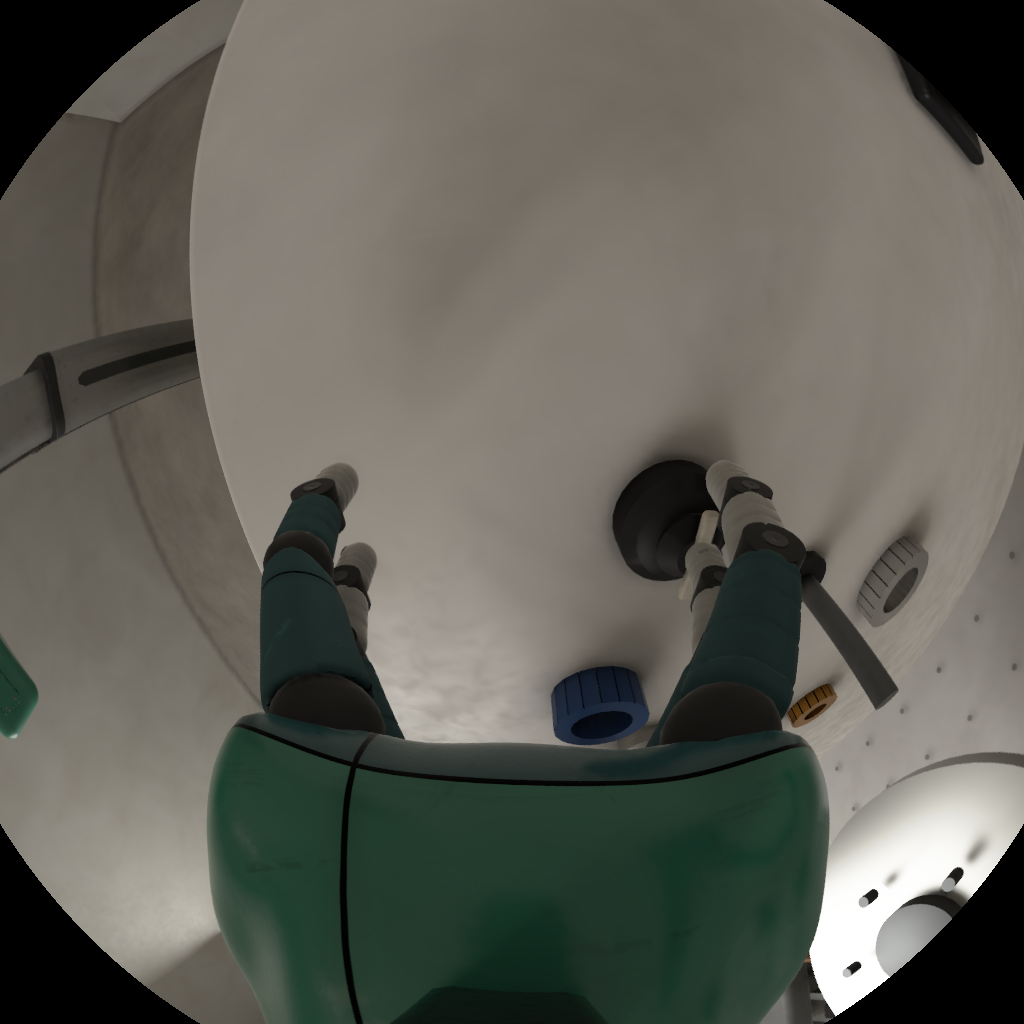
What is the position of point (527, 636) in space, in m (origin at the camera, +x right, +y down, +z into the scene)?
(0.011, 0.089, 0.247)

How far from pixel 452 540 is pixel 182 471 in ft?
4.962

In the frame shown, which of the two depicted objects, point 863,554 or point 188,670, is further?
point 188,670

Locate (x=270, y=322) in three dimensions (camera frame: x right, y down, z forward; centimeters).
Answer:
(-12.7, -10.0, 14.2)

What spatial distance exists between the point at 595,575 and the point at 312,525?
17.4 cm

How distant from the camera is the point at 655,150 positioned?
0.100 m

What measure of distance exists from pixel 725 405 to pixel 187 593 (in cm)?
223.9

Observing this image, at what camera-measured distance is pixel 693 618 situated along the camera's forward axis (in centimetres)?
10.9

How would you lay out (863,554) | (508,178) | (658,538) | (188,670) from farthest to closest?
1. (188,670)
2. (863,554)
3. (658,538)
4. (508,178)

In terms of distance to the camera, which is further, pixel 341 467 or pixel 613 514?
pixel 613 514

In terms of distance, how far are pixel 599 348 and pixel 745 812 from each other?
171 millimetres

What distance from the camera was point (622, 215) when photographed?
12.1 cm

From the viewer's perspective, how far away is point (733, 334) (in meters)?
0.146

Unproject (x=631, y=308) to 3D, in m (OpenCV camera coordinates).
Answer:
(0.056, -0.095, 0.144)

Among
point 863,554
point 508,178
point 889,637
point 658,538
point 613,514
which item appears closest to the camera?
point 508,178

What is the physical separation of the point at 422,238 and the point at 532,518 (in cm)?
15.5

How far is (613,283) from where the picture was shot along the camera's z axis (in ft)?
0.454

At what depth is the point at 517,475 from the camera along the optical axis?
0.187 m

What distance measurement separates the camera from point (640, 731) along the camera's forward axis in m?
0.325

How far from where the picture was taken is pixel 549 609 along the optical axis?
0.233m

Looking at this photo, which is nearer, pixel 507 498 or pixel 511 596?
pixel 507 498

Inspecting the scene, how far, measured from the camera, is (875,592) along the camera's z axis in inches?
8.58

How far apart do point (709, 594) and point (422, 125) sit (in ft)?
0.778
